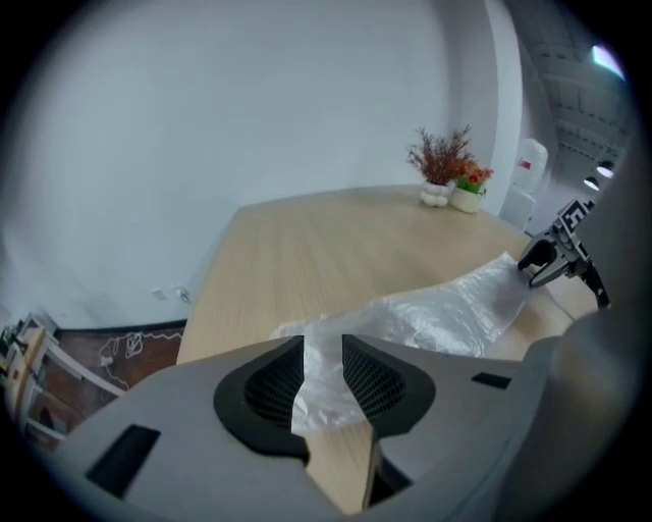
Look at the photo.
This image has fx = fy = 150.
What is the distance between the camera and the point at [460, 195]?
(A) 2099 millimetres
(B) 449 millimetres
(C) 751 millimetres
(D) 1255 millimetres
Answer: (B) 449 millimetres
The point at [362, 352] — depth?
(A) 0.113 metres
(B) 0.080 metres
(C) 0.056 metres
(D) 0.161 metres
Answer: (B) 0.080 metres
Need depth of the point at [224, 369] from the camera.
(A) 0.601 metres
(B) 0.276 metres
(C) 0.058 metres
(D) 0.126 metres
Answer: (C) 0.058 metres
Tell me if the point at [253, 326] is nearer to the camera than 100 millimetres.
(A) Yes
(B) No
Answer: (B) No
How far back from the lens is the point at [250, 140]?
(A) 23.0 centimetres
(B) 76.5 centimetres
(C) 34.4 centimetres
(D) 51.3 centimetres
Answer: (D) 51.3 centimetres
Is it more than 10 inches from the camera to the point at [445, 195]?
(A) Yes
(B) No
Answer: (A) Yes
